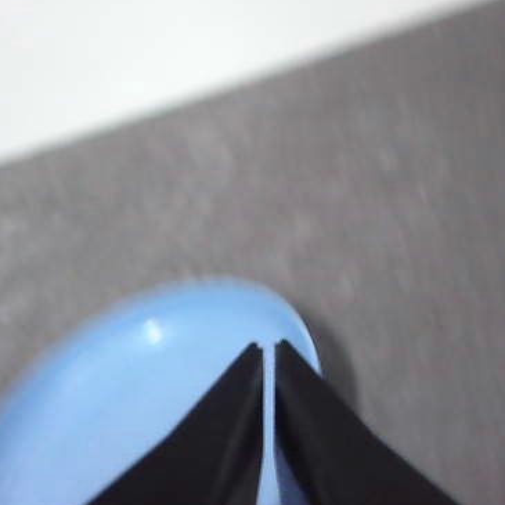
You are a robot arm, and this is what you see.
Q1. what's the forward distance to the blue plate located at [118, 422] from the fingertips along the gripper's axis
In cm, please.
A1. approx. 17 centimetres

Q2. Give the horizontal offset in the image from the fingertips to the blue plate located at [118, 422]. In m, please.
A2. 0.08 metres to the left

